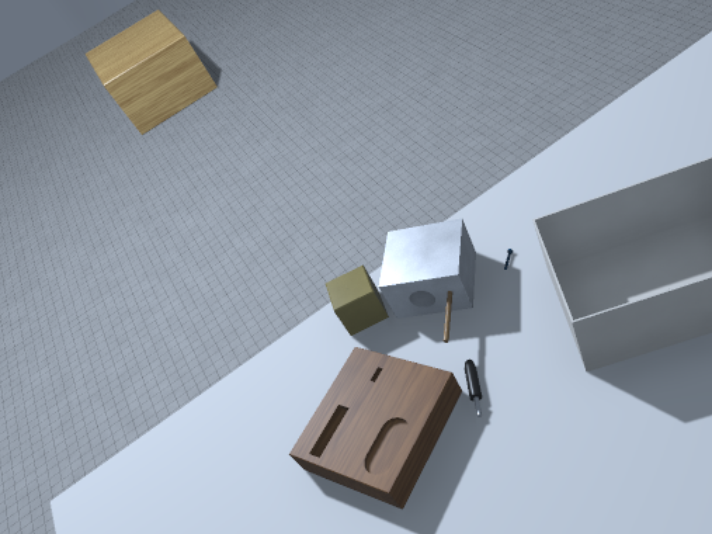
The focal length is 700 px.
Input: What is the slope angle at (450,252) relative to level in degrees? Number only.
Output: 0
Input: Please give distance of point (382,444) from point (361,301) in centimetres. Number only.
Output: 15
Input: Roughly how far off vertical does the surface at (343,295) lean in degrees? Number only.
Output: 89
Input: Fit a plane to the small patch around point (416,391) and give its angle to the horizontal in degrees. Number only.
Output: 0
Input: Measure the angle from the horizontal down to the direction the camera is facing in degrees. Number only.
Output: 41
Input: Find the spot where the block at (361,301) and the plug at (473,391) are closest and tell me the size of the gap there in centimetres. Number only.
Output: 10
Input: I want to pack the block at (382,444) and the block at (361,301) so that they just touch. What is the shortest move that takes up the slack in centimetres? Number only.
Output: 4
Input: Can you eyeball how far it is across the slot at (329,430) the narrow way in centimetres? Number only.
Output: 1
